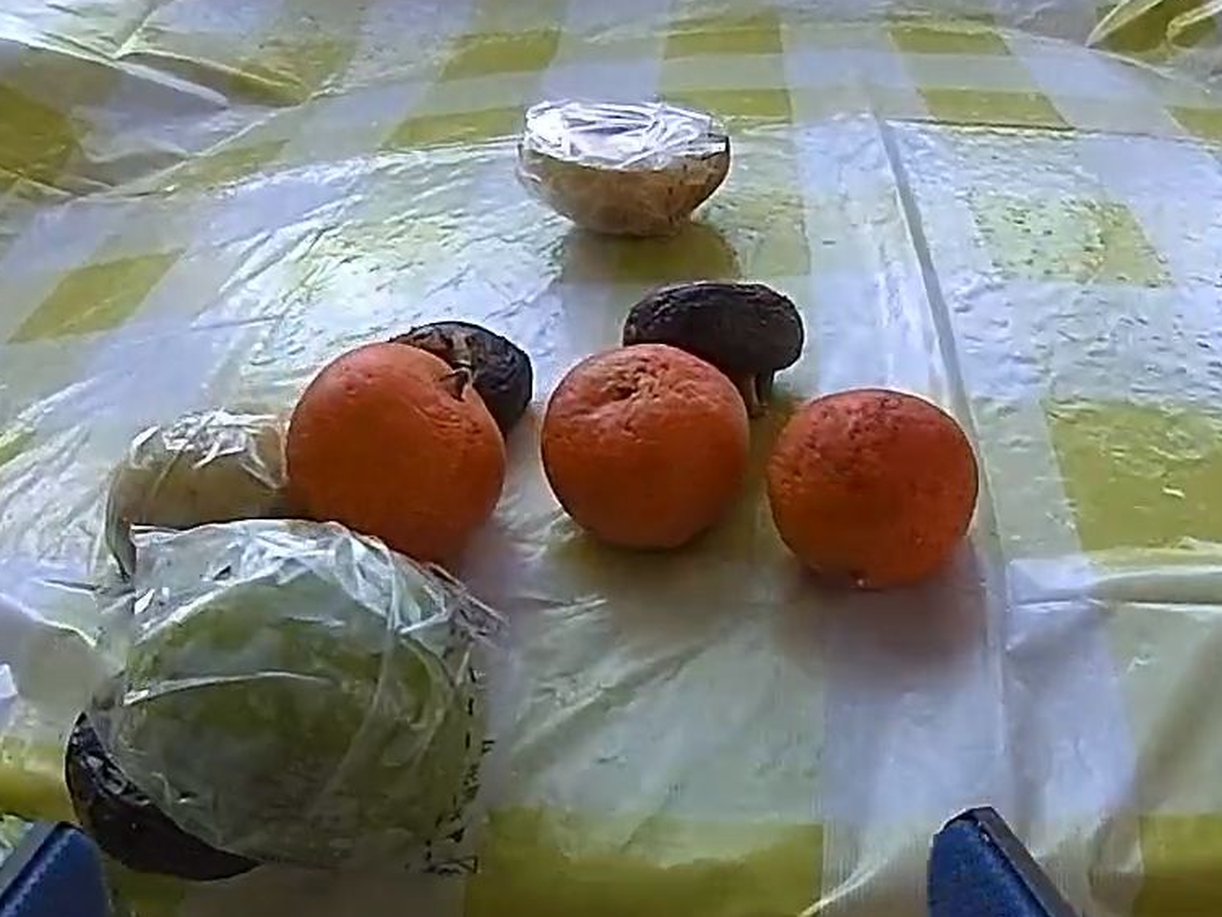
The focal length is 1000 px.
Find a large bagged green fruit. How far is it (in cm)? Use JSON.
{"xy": [299, 705], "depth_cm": 13.4}
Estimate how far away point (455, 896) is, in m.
0.156
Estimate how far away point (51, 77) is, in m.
0.433
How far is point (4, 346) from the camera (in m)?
0.339
